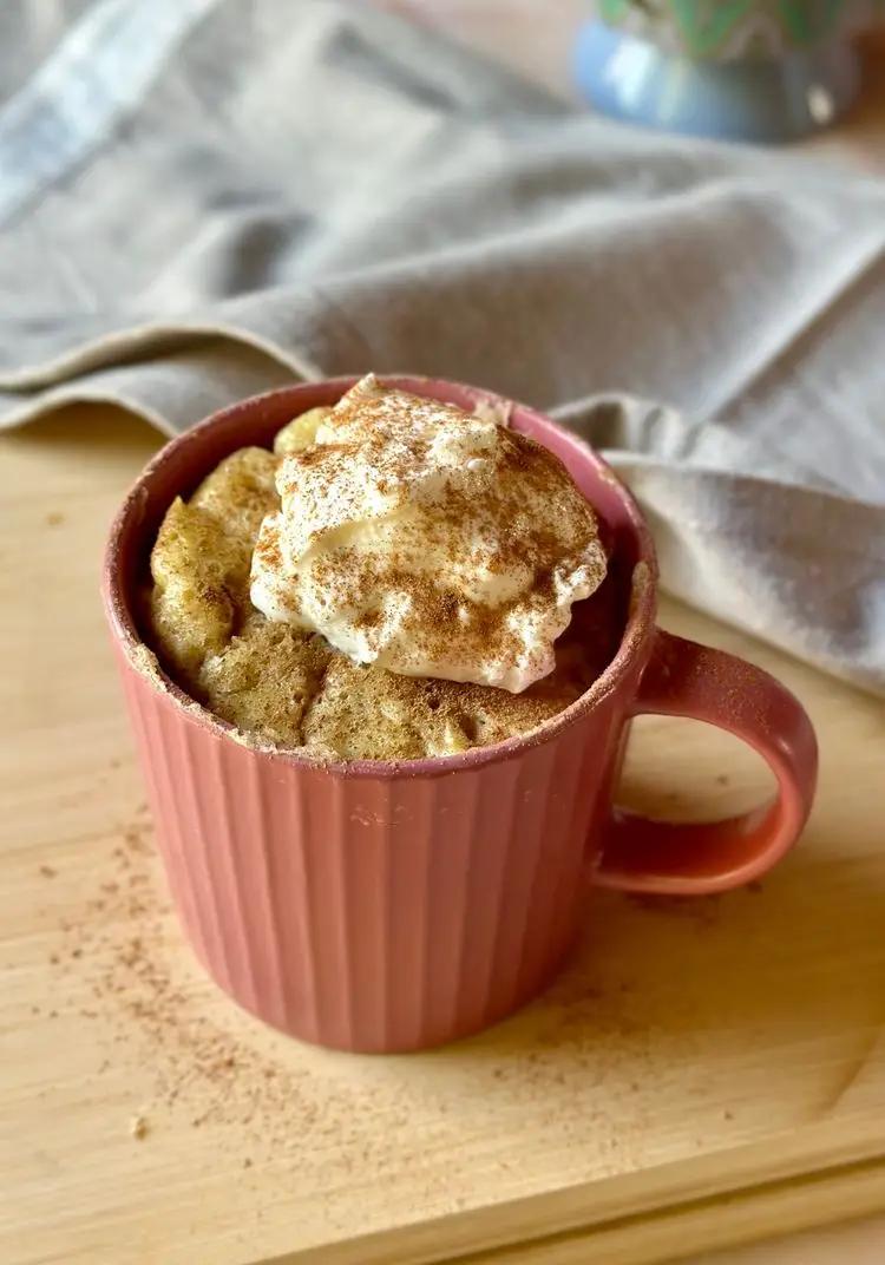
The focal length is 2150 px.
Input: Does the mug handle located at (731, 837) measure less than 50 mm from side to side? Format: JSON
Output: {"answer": true}
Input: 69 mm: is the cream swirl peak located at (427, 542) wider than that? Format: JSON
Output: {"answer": false}
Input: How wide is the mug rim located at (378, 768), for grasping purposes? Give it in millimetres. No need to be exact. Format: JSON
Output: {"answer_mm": 88}
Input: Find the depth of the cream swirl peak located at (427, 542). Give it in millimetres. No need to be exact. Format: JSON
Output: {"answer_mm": 339}
